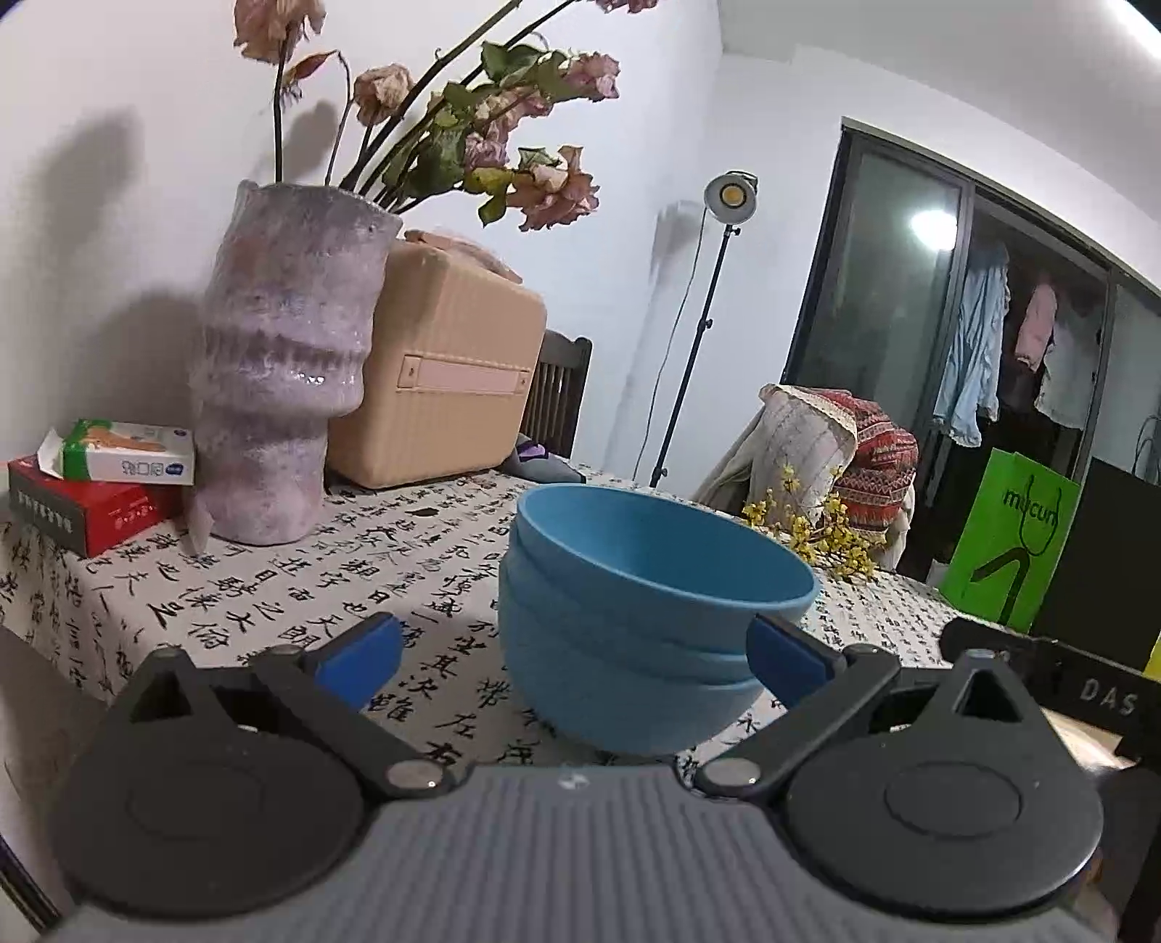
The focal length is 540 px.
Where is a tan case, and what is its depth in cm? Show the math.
Location: (457, 335)
Edges: (404, 483), (480, 268)
Size in the image = √((480 - 404)² + (483 - 268)²) = 228 px
Actual size ≈ 23.6 cm
Depth = focal length × actual size / size in the image = 540 × 23.6 / 228 = 55.9 cm
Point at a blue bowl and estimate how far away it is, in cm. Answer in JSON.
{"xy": [618, 709], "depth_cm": 21.1}
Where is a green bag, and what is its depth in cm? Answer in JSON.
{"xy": [1009, 548], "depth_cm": 69.4}
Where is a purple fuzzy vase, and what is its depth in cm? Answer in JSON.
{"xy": [296, 283], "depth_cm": 29.5}
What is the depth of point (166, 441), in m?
0.32
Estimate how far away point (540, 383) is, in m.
1.25
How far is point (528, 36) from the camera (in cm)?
70.9
